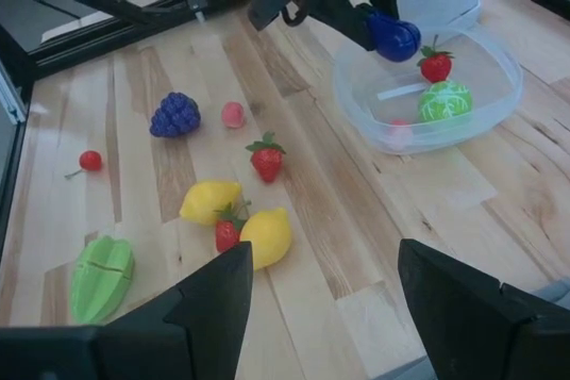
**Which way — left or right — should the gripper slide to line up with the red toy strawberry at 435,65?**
right

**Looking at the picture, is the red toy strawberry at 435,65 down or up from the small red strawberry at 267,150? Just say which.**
up

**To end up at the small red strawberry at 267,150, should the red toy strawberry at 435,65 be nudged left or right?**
left

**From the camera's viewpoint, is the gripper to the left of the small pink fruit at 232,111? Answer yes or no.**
No.

